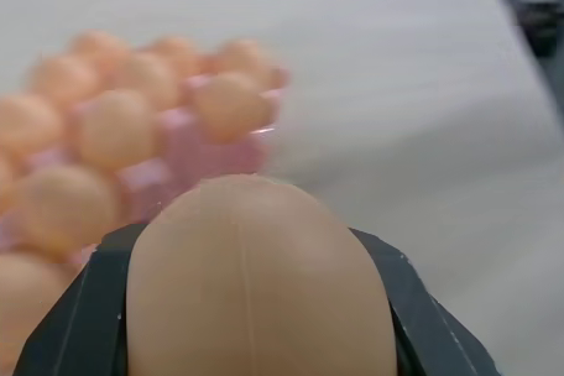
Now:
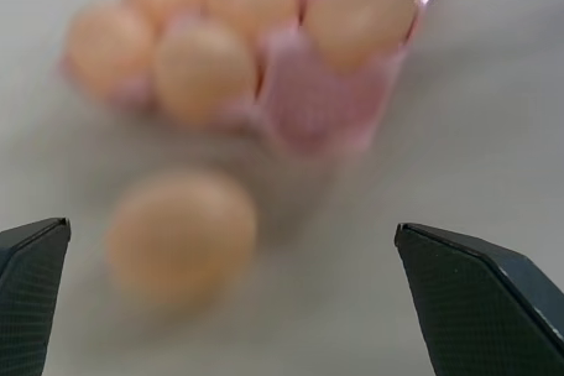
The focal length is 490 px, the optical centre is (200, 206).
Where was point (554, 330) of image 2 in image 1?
on the gripper
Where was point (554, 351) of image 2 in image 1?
on the gripper
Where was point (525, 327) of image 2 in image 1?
on the gripper
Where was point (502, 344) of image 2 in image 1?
on the gripper
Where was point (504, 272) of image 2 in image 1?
on the gripper
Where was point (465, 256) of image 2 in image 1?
on the gripper
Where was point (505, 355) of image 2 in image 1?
on the gripper
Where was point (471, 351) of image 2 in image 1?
on the gripper
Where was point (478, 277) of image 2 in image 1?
on the gripper
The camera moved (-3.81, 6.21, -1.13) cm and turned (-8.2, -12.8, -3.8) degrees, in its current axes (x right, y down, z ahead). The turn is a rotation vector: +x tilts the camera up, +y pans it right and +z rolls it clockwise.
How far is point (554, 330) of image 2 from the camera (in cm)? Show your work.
In image 1: it moves with the camera, so can't triangulate
Depth by eye ≈ 6.1 cm
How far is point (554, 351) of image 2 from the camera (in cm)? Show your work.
In image 1: it moves with the camera, so can't triangulate
Depth by eye ≈ 6.0 cm
